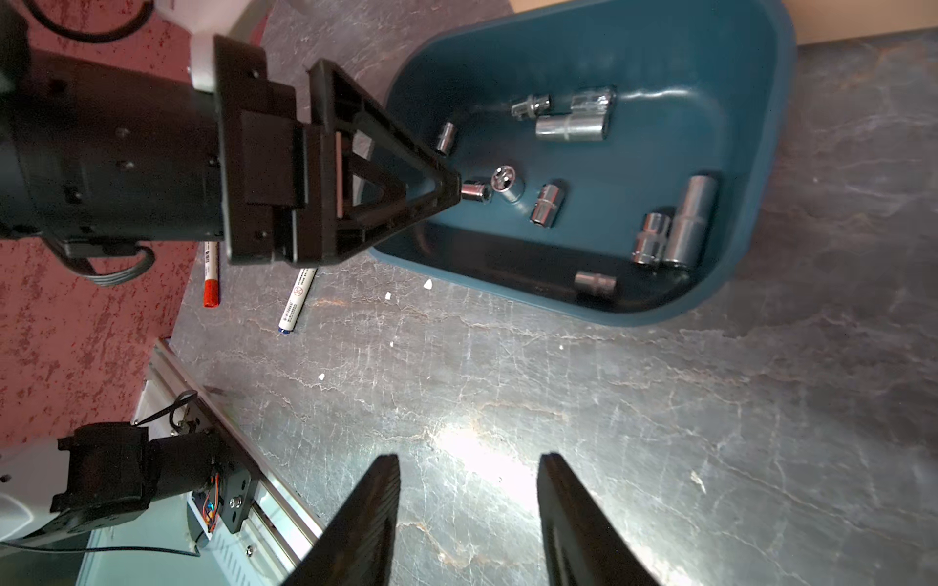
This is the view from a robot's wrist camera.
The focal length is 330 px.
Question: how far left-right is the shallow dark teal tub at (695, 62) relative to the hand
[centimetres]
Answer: Right 13.2cm

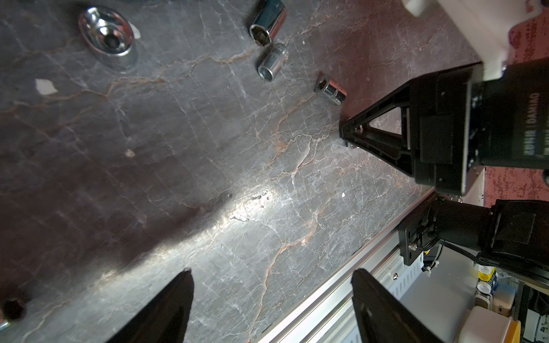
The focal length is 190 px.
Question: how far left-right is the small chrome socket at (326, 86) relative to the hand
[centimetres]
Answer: Right 4.8cm

